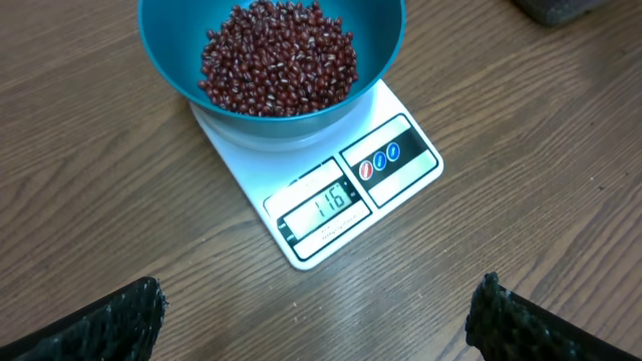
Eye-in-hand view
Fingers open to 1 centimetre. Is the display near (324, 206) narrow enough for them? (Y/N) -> N.
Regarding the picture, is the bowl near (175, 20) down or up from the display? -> up
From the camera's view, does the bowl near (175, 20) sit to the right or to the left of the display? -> left
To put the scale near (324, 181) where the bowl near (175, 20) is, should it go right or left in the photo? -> left
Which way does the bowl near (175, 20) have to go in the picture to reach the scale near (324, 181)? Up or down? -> down
